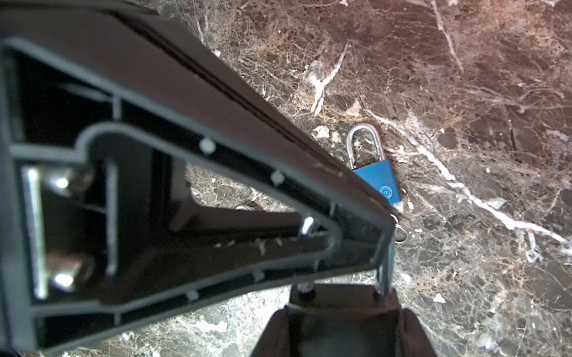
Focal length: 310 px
- farther from lens, the point at (442, 260) or the dark padlock at (341, 340): point at (442, 260)
- straight-line distance the point at (536, 225) to the dark padlock at (341, 340) (centimetres): 21.1
- camera-to-point at (516, 244) distance (centimetres): 20.9
- the point at (554, 85) depth value (centimetres): 20.4
- depth reading for the point at (536, 225) (centimetres): 20.5
- the point at (481, 324) camera distance (centimetres): 21.6
- the point at (403, 279) z-depth (centimetres): 24.2
